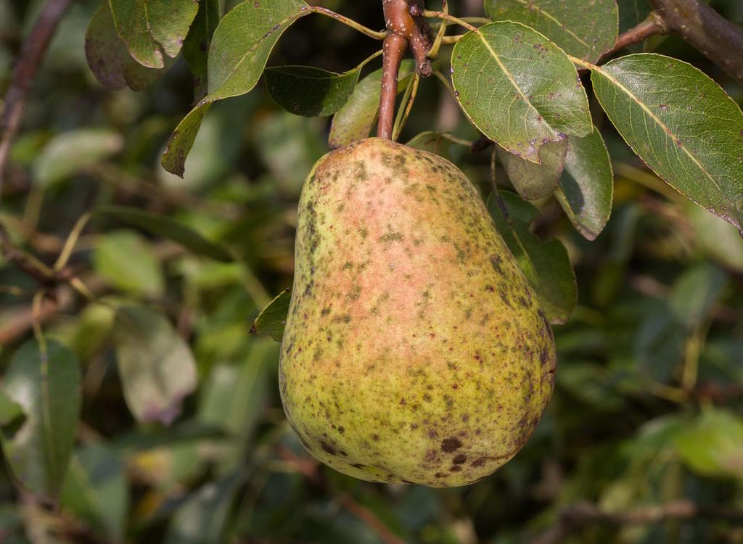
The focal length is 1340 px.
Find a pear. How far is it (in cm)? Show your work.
Position in the image: (410, 323)
Edges: (366, 141), (449, 486)
Size in the image = √((449 - 366)² + (486 - 141)²) = 355 px
Physical size ≈ 9.2 cm
Depth = focal length · physical size / size in the image = 1340 · 9.2 / 355 = 34.7 cm
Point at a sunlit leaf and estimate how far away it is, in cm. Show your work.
Position in the image: (519, 88)
Edges: (462, 38), (585, 134)
Size in the image = √((585 - 462)² + (134 - 38)²) = 156 px
Physical size ≈ 4.2 cm
Depth = focal length · physical size / size in the image = 1340 · 4.2 / 156 = 36.1 cm
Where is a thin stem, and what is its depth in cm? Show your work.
Position in the image: (390, 83)
Edges: (383, 138), (395, 34)
Size in the image = √((395 - 383)² + (138 - 34)²) = 105 px
Physical size ≈ 2.8 cm
Depth = focal length · physical size / size in the image = 1340 · 2.8 / 105 = 35.7 cm
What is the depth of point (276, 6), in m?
0.375
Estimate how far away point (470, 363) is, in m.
0.336
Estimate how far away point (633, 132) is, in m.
0.366
